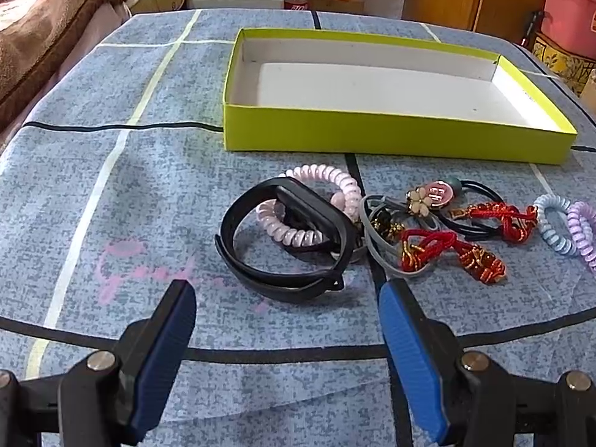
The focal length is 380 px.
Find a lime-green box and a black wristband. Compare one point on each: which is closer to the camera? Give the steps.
Lime-green box: pixel (296, 89), depth: about 30.7 cm
Black wristband: pixel (293, 288), depth: about 15.9 cm
Comparison: 15.9 < 30.7
Closer to the camera: black wristband
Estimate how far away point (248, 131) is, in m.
0.232
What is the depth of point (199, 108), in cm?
28.1
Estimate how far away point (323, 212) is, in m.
0.173
